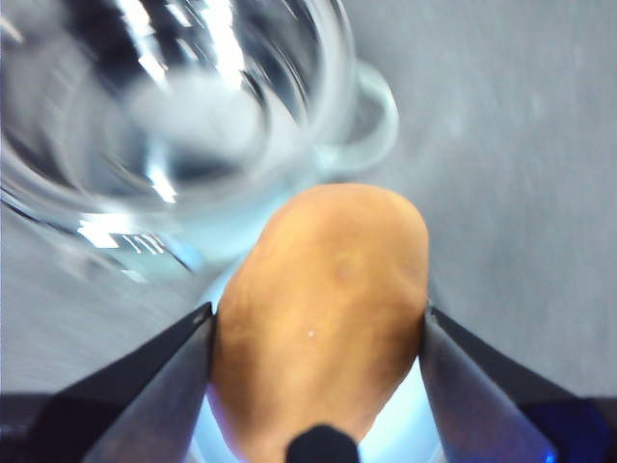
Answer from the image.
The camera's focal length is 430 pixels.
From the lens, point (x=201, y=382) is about 114 mm away.
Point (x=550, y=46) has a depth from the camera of 452 mm.
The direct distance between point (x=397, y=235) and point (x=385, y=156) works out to 293 mm.
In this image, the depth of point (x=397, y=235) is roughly 120 mm.
